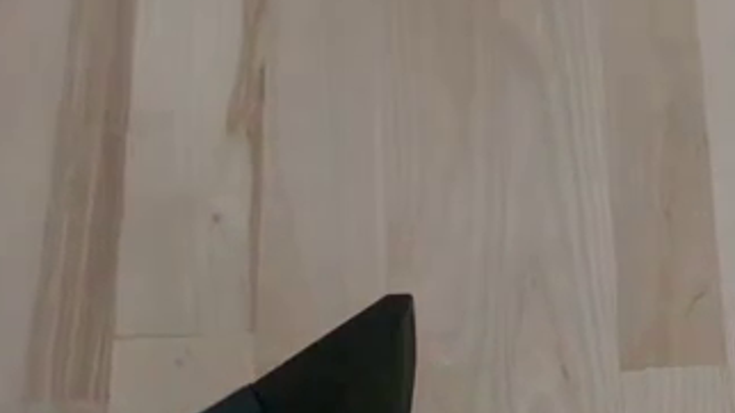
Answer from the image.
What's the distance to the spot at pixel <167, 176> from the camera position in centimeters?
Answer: Roughly 28.7 centimeters
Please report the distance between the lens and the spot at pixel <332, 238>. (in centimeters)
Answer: Roughly 28.6 centimeters
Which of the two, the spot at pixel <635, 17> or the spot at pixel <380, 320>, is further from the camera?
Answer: The spot at pixel <635, 17>
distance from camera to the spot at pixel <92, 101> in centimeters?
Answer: Roughly 29.1 centimeters
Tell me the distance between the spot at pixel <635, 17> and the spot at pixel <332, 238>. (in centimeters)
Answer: Roughly 16.2 centimeters
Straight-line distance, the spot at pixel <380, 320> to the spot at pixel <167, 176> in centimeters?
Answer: Roughly 20.5 centimeters
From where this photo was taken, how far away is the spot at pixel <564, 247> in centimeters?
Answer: Roughly 29.0 centimeters
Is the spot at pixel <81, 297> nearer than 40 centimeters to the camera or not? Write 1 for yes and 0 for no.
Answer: 1
